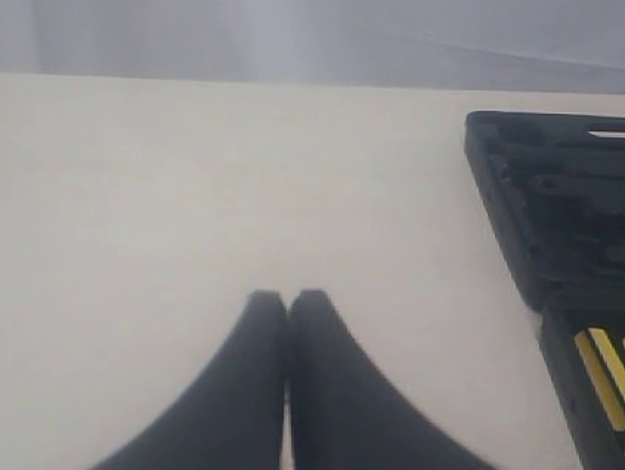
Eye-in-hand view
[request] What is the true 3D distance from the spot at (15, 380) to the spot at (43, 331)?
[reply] 0.035 m
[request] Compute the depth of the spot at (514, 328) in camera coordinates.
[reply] 0.416 m
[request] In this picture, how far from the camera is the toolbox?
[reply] 0.462 m
